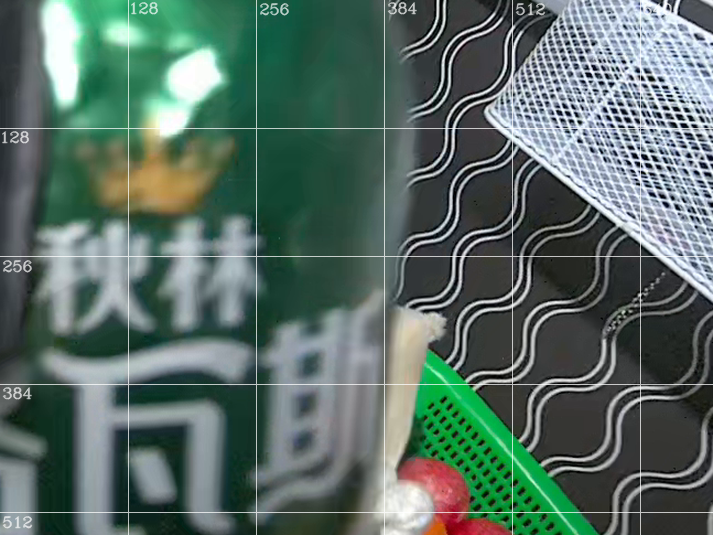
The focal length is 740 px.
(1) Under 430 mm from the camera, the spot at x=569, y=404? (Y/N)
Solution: N.
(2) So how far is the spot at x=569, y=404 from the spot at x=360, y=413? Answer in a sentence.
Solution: The straight-line distance between the spot at x=569, y=404 and the spot at x=360, y=413 is 639 mm.
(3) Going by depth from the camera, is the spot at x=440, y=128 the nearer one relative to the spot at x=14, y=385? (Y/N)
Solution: N.
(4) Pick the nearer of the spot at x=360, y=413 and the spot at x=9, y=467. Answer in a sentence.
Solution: Measured from the camera, the closer of the spot at x=360, y=413 and the spot at x=9, y=467 is the spot at x=9, y=467.
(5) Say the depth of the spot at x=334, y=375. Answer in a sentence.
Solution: The estimated depth of the spot at x=334, y=375 from the camera is 72 mm.
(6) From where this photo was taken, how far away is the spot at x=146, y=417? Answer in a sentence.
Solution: Looking through the camera, the spot at x=146, y=417 is about 60 mm away.
